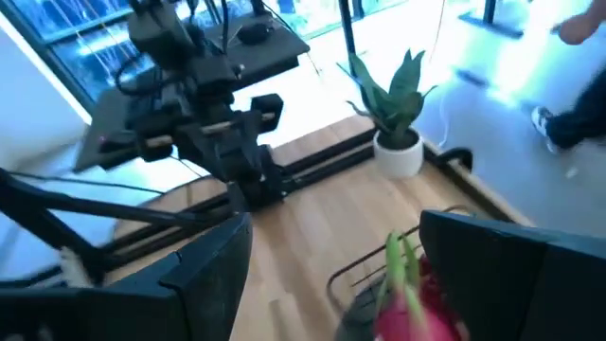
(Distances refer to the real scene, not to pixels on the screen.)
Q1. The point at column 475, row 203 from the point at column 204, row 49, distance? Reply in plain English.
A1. Just about 52.7 centimeters.

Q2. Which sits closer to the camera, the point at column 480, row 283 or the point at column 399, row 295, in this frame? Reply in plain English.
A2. The point at column 480, row 283 is in front.

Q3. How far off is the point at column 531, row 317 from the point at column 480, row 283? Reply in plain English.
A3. It's about 1.4 centimeters.

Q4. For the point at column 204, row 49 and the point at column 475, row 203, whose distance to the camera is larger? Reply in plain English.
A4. the point at column 475, row 203

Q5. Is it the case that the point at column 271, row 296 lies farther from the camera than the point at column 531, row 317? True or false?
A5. true

